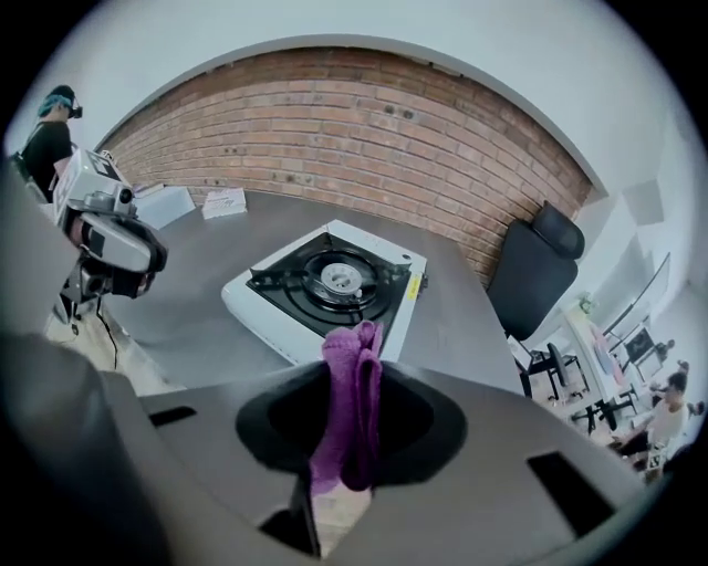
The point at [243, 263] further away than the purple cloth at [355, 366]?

Yes.

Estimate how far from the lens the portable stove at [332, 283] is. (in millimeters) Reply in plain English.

From the viewpoint of this photo, the portable stove at [332, 283] is 267 millimeters away.

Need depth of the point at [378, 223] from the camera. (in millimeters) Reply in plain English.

The point at [378, 223] sits 692 millimeters from the camera.

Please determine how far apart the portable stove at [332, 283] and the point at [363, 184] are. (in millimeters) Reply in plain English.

Going straight from the portable stove at [332, 283] to the point at [363, 184] covers 602 millimeters.

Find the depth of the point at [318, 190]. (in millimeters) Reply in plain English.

The point at [318, 190] appears at a camera distance of 729 millimeters.

